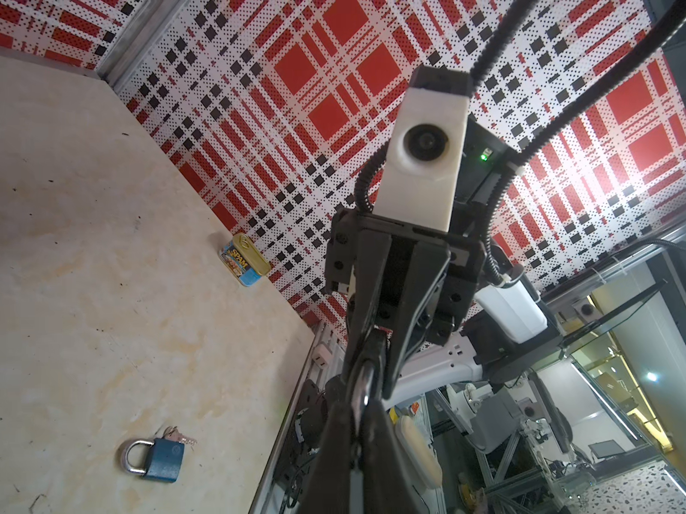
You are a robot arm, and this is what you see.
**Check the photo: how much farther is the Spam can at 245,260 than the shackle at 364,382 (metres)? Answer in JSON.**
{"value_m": 0.515}

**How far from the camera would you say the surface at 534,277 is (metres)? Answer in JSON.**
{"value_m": 0.709}

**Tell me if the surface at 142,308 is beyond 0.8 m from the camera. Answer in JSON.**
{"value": false}

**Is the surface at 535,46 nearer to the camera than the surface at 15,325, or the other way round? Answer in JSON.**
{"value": "surface at 15,325"}

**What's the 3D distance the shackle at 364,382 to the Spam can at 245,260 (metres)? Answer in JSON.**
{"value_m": 0.556}

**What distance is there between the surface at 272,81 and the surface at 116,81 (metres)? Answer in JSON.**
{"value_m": 0.355}

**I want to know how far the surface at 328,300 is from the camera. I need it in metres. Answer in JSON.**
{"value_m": 0.803}

